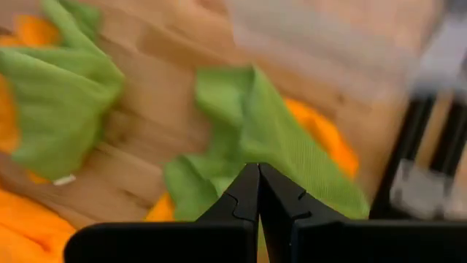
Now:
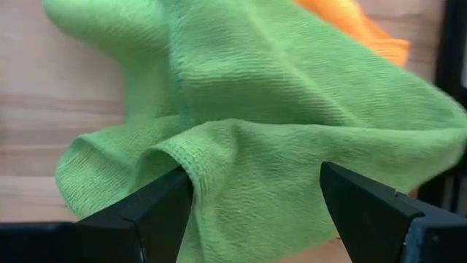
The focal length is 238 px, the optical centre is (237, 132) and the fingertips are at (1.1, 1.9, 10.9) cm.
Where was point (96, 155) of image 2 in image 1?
[187, 166]
